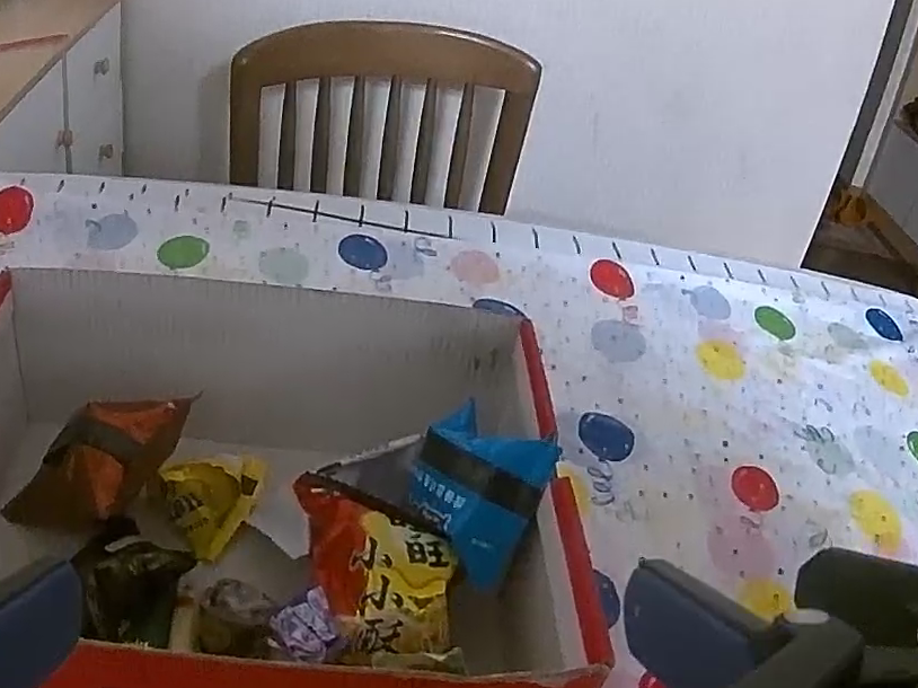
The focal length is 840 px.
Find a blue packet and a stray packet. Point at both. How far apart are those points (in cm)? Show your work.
Blue packet: at (478, 486), depth ≈ 35.0 cm
Stray packet: at (209, 496), depth ≈ 40.0 cm
Gap across the image ≈ 12.3 cm
Depth gap = 40.0 − 35.0 = 5.0 cm
Distance = √(gap across the image² + depth gap²) = √(12.3² + 5.0²) = 13.3 cm
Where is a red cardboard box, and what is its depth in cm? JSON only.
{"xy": [303, 379], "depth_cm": 44.4}
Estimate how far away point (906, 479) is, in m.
0.515
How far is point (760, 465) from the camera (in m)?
0.511
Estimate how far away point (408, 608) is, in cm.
33.5
